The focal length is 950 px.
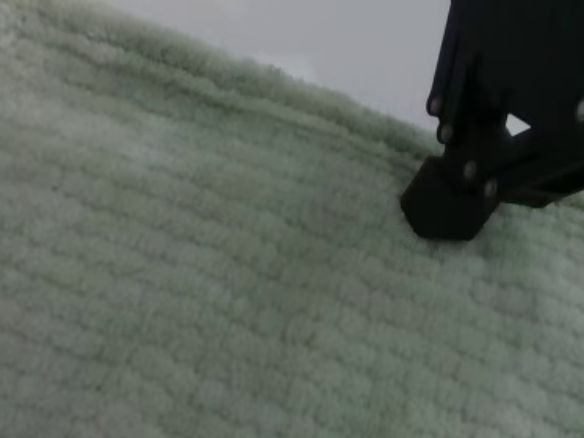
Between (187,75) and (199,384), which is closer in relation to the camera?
(199,384)

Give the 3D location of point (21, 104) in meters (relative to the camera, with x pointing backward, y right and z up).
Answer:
(-0.286, -0.081, 0.035)

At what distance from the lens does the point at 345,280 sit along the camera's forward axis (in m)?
0.260

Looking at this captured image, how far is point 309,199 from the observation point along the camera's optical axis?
0.277 m

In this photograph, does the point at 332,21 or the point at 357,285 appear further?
the point at 332,21

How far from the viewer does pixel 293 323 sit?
0.816ft

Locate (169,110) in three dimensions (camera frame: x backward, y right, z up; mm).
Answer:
(-294, -38, 34)

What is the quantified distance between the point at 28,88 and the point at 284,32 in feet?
0.298

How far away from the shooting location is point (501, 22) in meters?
0.242

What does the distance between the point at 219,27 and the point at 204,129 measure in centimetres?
5.4

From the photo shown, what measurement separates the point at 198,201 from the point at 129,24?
7.2 cm

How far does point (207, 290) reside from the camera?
252mm

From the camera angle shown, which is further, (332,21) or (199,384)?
(332,21)

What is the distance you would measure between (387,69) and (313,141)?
50 mm

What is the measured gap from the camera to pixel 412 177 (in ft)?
0.941

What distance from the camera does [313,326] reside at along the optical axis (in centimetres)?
24.9

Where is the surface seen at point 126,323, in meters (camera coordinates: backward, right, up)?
(-0.242, -0.043, -0.027)

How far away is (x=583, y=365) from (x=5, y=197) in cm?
16.1

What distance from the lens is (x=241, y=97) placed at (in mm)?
298

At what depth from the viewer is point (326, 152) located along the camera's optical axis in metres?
0.290

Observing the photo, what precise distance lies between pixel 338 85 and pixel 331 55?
14 millimetres
